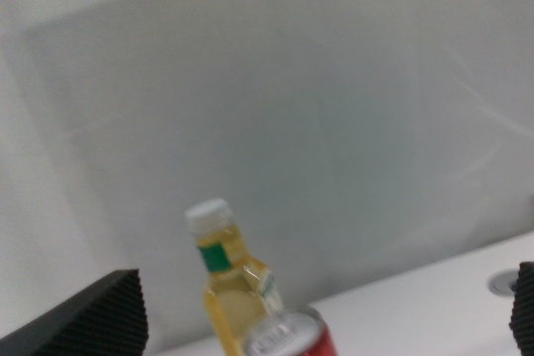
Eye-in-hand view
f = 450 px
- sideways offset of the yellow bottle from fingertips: 7.4 cm left
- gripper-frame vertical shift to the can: 11.0 cm down
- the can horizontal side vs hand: left
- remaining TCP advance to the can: 12.5 cm
